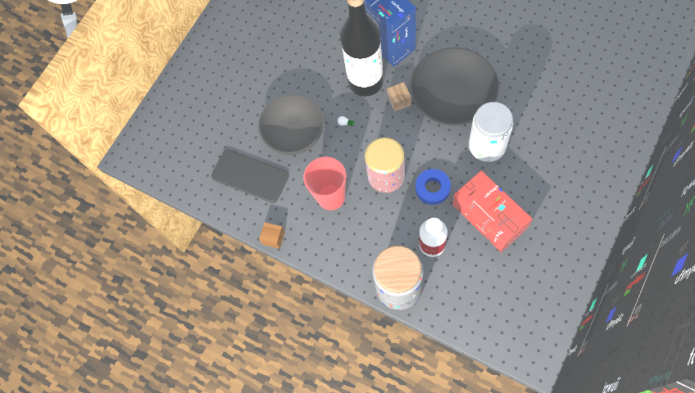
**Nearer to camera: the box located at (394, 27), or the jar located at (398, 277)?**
That would be the jar.

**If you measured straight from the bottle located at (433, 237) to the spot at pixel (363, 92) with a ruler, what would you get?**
Close to 0.38 meters.

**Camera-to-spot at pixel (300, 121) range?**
Its depth is about 1.48 meters.

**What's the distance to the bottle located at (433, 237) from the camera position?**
Depth: 1.27 meters.

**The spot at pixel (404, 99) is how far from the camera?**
It's 1.44 meters away.

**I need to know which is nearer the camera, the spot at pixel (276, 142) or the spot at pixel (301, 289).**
The spot at pixel (276, 142), it seems.

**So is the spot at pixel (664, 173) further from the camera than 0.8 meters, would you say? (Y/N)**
Y

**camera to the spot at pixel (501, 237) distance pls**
Around 1.29 meters.

